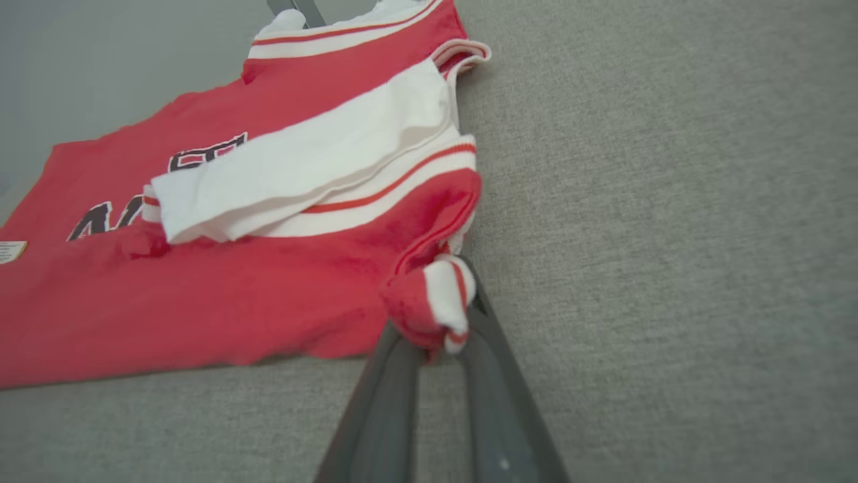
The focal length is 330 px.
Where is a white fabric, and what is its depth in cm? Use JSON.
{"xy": [224, 198], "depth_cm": 13.1}
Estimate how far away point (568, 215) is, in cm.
11.4
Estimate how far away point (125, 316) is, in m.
0.139
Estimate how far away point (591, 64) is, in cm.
14.9
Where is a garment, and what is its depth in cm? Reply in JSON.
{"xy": [126, 304], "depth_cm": 14.3}
